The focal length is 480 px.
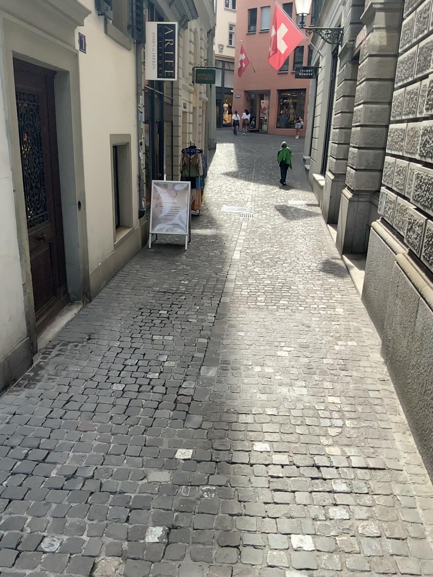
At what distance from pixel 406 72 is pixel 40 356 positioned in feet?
12.7

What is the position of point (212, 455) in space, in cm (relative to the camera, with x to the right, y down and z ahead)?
(-2, 98, 270)

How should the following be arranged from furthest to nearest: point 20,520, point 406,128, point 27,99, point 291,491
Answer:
point 406,128 > point 27,99 > point 291,491 > point 20,520

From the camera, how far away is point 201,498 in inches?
92.5

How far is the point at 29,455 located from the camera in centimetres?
262

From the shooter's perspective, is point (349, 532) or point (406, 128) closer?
point (349, 532)

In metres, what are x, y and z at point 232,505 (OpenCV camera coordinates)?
(0.08, 1.07, 2.31)

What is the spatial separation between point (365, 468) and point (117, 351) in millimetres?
2181

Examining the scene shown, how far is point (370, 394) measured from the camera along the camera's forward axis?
3.40 metres

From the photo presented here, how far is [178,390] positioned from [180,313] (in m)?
1.56

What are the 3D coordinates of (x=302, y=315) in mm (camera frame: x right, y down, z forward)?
(881, 340, 4879)

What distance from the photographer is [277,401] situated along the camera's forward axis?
3.30 metres

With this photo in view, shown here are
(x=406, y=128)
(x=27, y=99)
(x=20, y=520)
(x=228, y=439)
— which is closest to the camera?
(x=20, y=520)

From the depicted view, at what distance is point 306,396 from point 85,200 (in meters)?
2.86

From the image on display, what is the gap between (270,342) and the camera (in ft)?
14.0

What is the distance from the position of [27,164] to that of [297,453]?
2.71 meters

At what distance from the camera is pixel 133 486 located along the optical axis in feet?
7.91

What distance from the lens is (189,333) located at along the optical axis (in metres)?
4.46

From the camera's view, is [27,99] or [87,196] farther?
[87,196]

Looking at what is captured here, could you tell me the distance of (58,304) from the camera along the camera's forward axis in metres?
4.75

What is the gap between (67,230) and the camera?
4688mm

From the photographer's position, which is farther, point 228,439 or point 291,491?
point 228,439

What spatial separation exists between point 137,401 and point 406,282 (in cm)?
202
